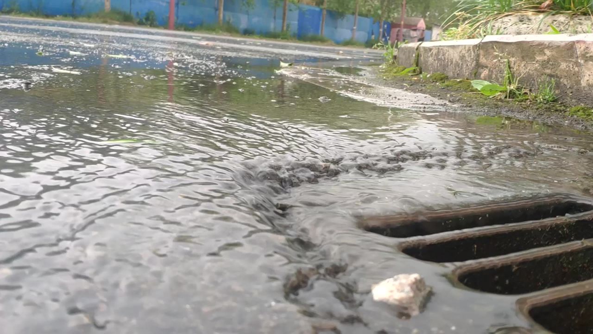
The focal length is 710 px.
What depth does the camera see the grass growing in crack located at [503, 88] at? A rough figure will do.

From the lens, the grass growing in crack located at [503, 88] is about 2.2m away.

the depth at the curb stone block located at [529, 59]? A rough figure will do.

As far as I can tell, the curb stone block located at [529, 59] is 2.1m from the camera.

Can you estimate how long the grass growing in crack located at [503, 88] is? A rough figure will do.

The actual length of the grass growing in crack located at [503, 88] is close to 0.2m.

